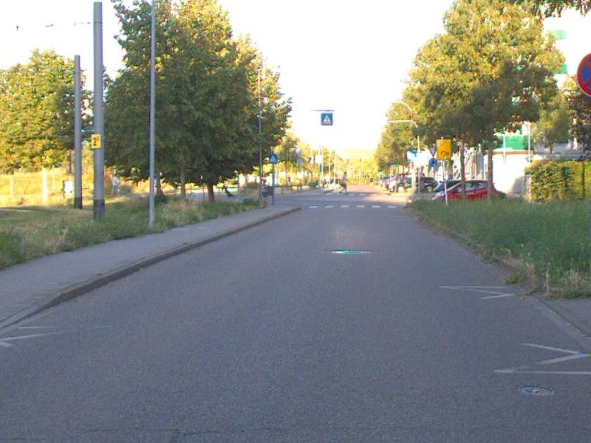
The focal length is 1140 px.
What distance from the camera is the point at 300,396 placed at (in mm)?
7935

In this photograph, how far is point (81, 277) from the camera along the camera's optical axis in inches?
667

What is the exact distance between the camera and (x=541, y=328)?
11.5 m

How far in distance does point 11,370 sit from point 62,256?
447 inches

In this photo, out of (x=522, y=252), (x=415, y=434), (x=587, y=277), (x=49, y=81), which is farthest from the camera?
(x=49, y=81)

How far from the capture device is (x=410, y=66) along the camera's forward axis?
5457cm

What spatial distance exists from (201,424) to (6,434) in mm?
1177

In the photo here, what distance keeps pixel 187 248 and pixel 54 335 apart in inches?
507

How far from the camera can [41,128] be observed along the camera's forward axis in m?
63.4

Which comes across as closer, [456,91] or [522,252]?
[522,252]

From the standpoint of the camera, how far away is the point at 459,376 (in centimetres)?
871

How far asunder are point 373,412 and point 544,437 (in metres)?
1.15

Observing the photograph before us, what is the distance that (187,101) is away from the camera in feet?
140

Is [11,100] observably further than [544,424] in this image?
Yes

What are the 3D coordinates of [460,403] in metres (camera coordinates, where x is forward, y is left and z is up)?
(7.70, -1.11, -1.17)

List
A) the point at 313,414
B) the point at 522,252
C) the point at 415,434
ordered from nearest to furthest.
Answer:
the point at 415,434 → the point at 313,414 → the point at 522,252

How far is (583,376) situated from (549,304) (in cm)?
487

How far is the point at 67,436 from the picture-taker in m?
6.99

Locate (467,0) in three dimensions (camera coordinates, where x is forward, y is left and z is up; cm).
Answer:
(4280, -653, 800)

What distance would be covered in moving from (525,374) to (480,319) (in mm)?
3313

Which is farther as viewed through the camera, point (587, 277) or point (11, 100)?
point (11, 100)

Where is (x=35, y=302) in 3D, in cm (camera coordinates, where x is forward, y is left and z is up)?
(1402, 311, -92)

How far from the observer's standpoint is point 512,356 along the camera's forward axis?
978 centimetres
